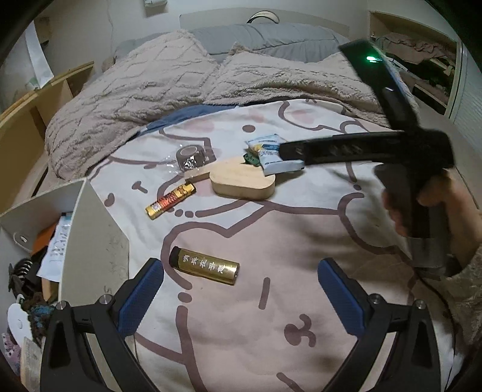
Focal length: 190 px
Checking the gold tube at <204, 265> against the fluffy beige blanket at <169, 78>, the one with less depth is the gold tube.
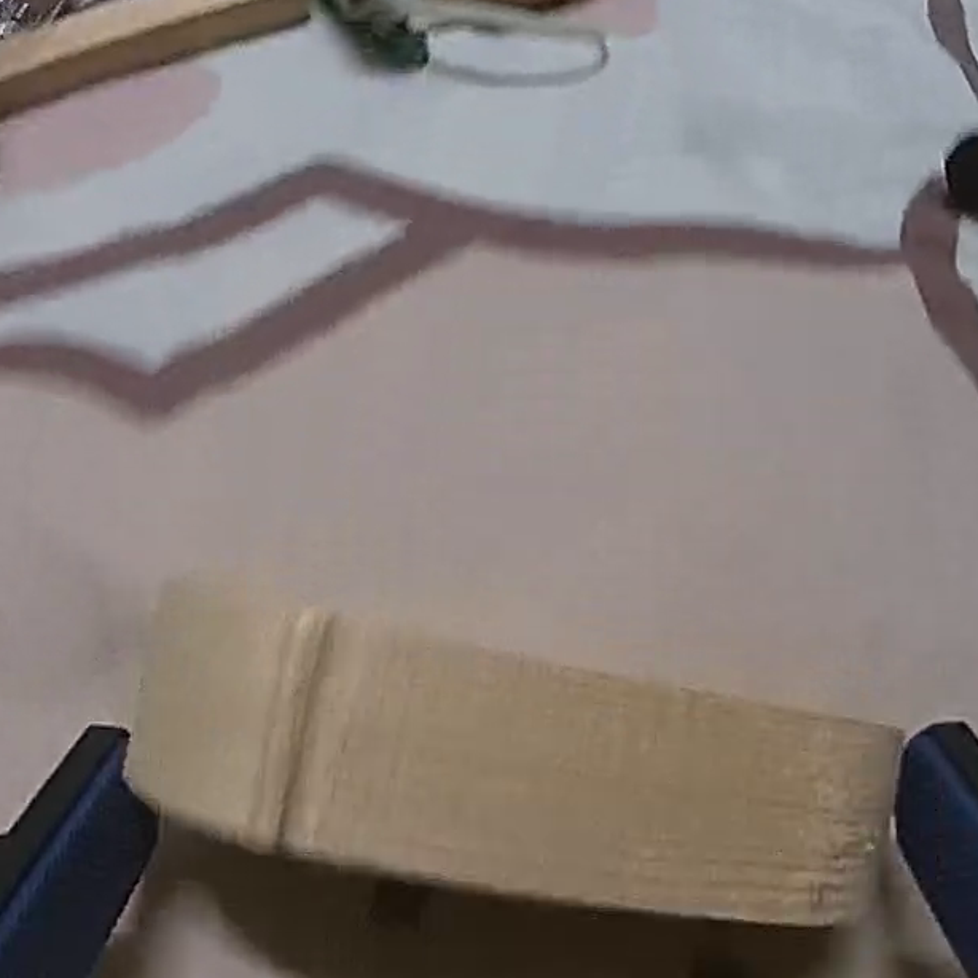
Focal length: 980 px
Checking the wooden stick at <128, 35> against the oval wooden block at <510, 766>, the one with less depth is the oval wooden block.
